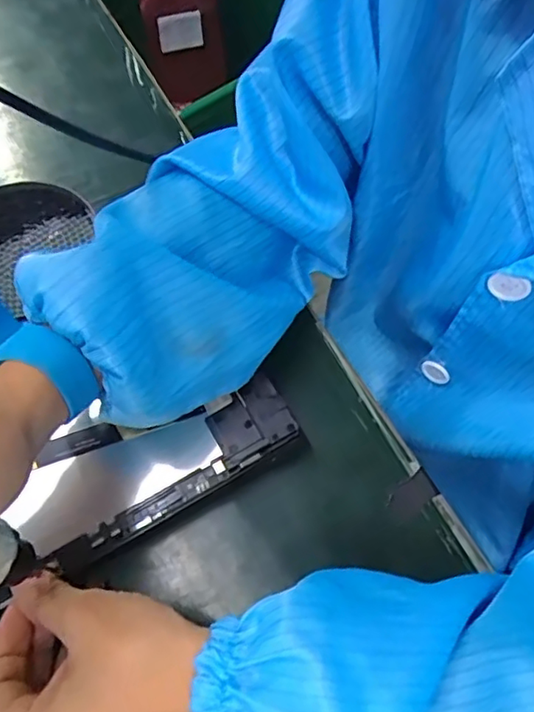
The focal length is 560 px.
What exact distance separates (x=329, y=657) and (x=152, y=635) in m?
0.07

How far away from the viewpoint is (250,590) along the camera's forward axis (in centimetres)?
30.9

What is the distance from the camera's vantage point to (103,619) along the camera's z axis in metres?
0.24

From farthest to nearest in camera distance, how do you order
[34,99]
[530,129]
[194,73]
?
[194,73], [34,99], [530,129]

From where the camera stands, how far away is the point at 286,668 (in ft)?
0.71

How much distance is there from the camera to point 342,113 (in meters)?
0.29

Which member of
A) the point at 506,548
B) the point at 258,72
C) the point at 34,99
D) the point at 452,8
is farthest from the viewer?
the point at 34,99

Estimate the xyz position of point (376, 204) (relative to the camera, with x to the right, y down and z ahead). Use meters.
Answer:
(0.068, -0.094, 0.339)

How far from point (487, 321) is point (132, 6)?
0.66 metres

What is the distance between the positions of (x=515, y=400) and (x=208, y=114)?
48.3 cm

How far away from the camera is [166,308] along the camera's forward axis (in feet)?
0.88

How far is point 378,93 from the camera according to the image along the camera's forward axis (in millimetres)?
280

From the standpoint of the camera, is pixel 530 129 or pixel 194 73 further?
pixel 194 73

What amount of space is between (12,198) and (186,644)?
0.32 metres

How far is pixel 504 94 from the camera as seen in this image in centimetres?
21.9

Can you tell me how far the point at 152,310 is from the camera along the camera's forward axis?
0.26 metres

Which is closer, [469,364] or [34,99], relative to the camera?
[469,364]

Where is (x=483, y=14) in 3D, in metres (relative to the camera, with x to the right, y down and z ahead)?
(0.093, -0.147, 0.230)

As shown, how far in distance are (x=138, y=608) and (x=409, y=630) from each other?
11.4 cm

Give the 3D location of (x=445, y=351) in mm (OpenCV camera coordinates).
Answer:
(111, -3, 343)

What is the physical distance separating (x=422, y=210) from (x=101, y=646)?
279mm

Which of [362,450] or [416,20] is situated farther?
[362,450]

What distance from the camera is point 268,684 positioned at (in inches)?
8.62
